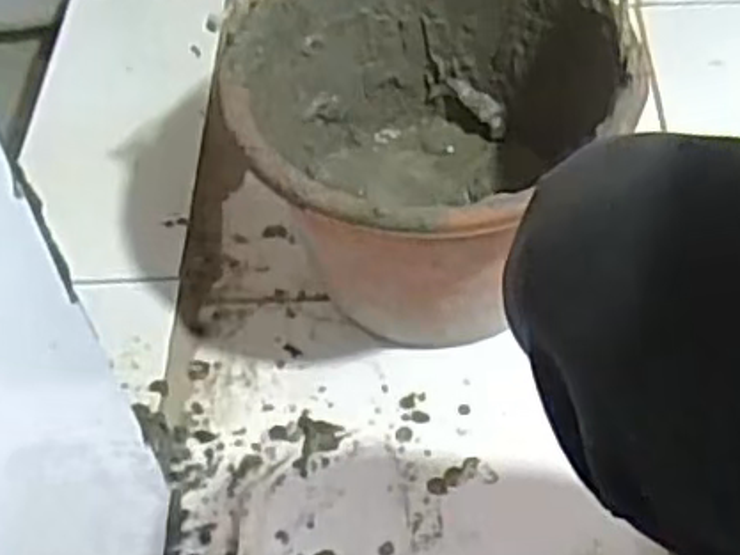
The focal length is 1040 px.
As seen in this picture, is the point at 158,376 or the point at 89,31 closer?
the point at 158,376

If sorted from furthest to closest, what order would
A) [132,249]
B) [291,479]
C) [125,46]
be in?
[125,46]
[132,249]
[291,479]

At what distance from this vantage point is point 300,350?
77.2 centimetres

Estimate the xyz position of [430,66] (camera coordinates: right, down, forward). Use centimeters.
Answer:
(4.8, -16.7, 81.6)

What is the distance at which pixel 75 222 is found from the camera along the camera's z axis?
815mm

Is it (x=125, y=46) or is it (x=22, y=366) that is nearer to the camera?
(x=22, y=366)

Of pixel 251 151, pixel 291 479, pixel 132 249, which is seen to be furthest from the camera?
pixel 132 249

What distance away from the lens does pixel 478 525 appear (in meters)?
0.671

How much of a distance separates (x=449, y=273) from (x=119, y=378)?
243 millimetres

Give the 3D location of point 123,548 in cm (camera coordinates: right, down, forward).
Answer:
(-15.0, 16.8, 68.5)

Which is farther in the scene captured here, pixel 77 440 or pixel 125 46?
pixel 125 46

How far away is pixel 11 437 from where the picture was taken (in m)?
0.746

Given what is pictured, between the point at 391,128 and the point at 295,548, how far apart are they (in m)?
0.337

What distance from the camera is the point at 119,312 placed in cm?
77.2

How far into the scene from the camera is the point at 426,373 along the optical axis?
75.0cm

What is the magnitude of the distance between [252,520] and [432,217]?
0.242 metres

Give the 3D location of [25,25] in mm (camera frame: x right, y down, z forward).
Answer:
(-360, -269, 1155)

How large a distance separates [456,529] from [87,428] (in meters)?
0.259

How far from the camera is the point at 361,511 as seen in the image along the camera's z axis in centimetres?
68.7

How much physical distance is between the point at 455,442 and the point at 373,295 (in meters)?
0.115

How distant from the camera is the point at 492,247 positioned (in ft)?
2.140

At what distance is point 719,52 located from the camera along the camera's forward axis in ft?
3.171

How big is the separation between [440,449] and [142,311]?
0.777 ft
